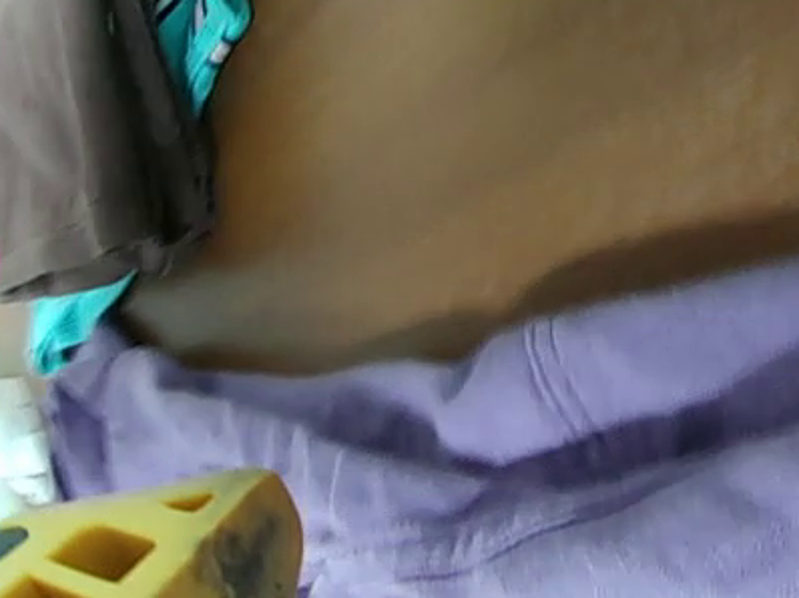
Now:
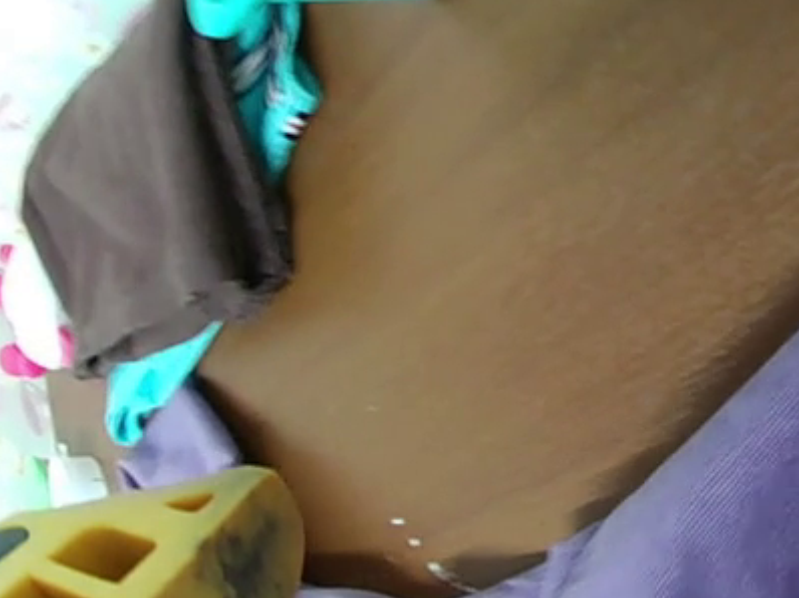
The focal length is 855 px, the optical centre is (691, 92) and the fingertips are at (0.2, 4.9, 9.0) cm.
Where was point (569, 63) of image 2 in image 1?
[552, 18]
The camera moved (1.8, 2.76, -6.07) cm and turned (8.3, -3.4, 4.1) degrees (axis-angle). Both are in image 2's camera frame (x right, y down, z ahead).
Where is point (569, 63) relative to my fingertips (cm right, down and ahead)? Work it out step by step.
In image 1: (552, 18)
Lens distortion: small
With the camera's turn undone = (552, 18) rotated by (-8.3, 3.4, -4.1) degrees = (603, 150)
Disparity in y = 150 - 63 = 87 px
Pixels from centre = 150 - 92 = 58 px
Depth = (focal length · move down - pixels from centre · move ahead) / disparity = (855 · 2.76 - 58 · (-6.07)) / 87 = (2359.8 - (-352.06)) / 87 = 2711.86 / 87 = 31.2 cm
Right of the camera = (x - centre x) · depth / focal length = (569 - 691) · 31.2 / 855 = -4.5 cm
Down from the camera = (y - centre y) · depth / focal length = (63 - 92) · 31.2 / 855 = -1.1 cm
Offset = (right, down, depth) - fingertips = (-4.5, -1.1, 31.2) - (0.2, 4.9, 9.0) = (-4.7, -6.0, 22.2) cm
Is that point where the fingertips would close? no
